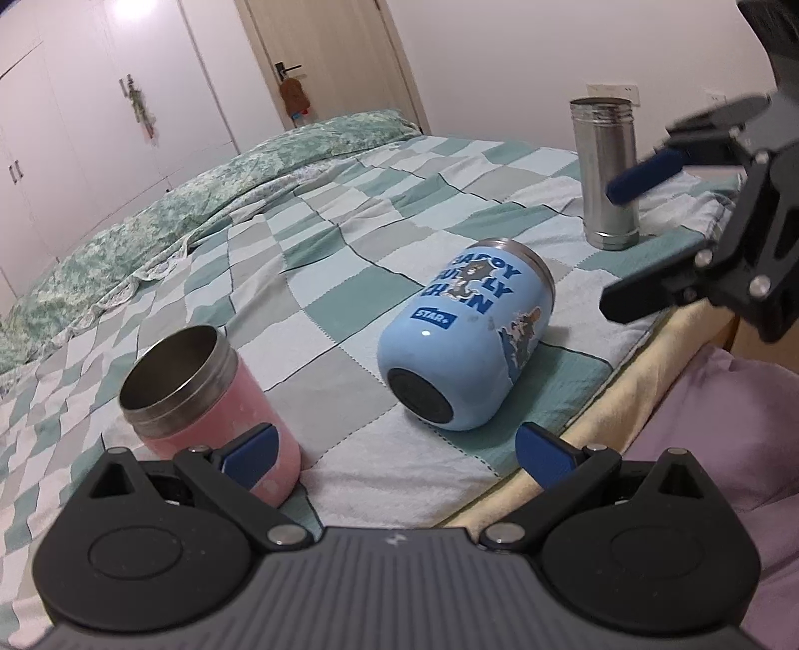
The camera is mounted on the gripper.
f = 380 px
The light blue cartoon-printed cup near column 469, row 335 has a width of 7.4 cm.
Going straight from the tall steel tumbler near column 603, row 169 to the light blue cartoon-printed cup near column 469, row 335 covers 23.2 cm.
The pink cup near column 210, row 414 has a depth from the camera of 16.8 cm.
Measured from the camera, the tall steel tumbler is 28.0 cm away.
